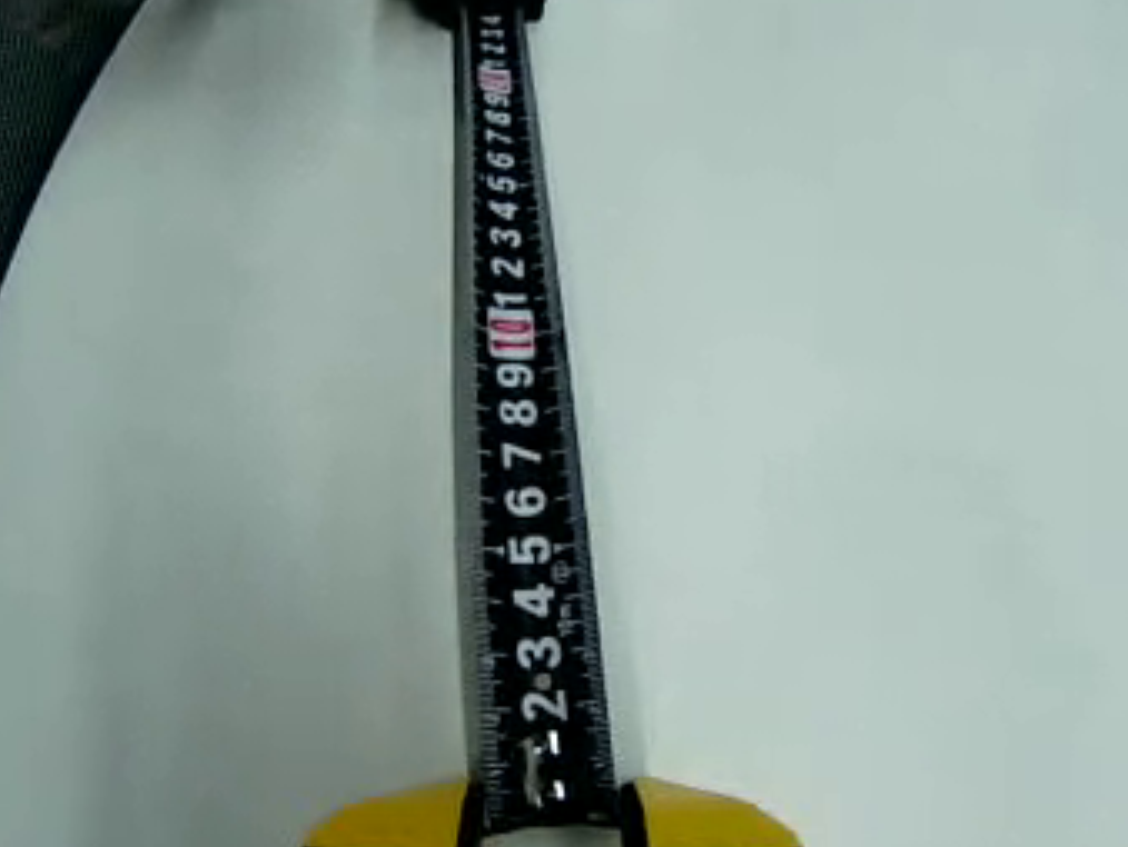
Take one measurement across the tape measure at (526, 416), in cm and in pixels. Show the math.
Physical span: about 2.4 cm
Edge pixels: (458, 423), (571, 412)
Apparent span = sqrt((571 - 458)^2 + (423 - 412)^2) = 114 px
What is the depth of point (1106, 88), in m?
0.23
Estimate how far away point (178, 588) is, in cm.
14.6
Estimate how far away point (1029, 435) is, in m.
0.16
